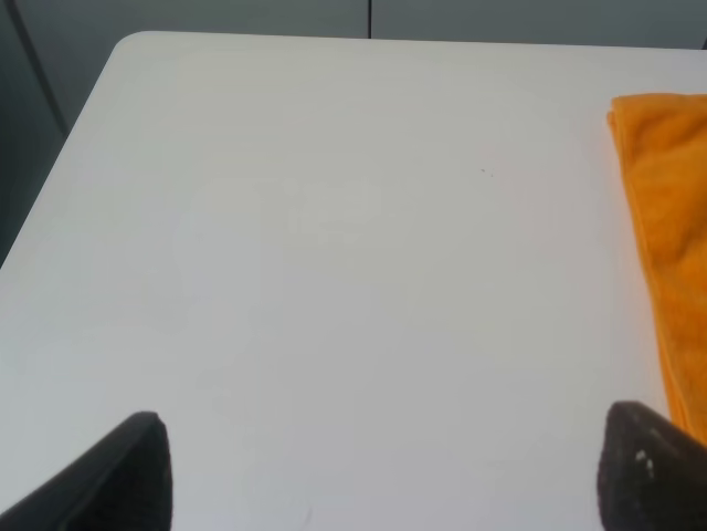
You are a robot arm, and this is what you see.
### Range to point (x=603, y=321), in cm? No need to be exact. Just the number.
45

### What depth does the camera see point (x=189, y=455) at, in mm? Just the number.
392

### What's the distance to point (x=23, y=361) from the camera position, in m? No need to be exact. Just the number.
0.43

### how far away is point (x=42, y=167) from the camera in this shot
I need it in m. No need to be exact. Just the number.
0.97

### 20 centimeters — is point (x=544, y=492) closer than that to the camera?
no

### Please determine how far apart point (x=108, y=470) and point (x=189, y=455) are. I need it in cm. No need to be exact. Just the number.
32

